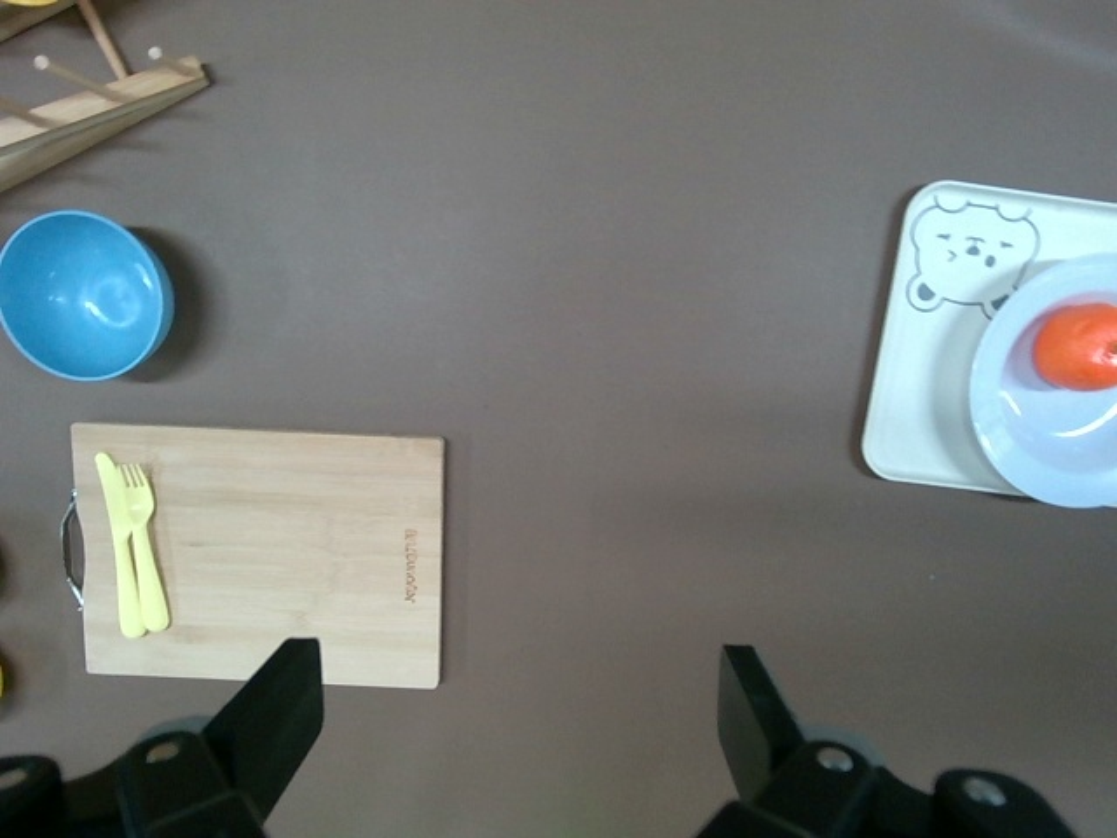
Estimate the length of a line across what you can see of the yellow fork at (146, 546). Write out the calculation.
True size ≈ 15.5 cm
Opposite edges: (134, 465), (159, 630)
Apparent size = √((159 - 134)² + (630 - 465)²) = 167 px
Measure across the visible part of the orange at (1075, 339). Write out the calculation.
True size ≈ 7.0 cm
Opposite edges: (1075, 306), (1075, 388)
Apparent size = 388 - 306 = 82 px
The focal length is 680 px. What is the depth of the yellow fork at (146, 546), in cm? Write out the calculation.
Depth = focal length × true size / apparent size = 680 × 15.5 / 167 = 63.1 cm
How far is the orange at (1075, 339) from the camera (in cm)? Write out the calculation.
Depth = focal length × true size / apparent size = 680 × 7.0 / 82 = 58.0 cm
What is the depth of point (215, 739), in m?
0.115
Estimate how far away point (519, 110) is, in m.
0.578
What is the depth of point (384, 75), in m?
0.573
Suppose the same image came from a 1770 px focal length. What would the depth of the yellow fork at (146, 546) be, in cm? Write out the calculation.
Depth = focal length × true size / apparent size = 1770 × 15.5 / 167 = 164.3 cm
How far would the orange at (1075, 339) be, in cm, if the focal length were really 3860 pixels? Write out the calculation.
Depth = focal length × true size / apparent size = 3860 × 7.0 / 82 = 329.5 cm
